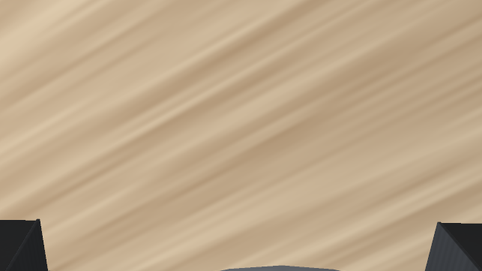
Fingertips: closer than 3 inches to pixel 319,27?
Yes.
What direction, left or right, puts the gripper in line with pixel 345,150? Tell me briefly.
Confirmed: right.
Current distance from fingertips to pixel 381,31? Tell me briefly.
It measures 2.7 inches.
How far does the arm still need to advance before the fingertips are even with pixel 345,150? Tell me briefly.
Roughly 0.8 inches ahead of the tips.
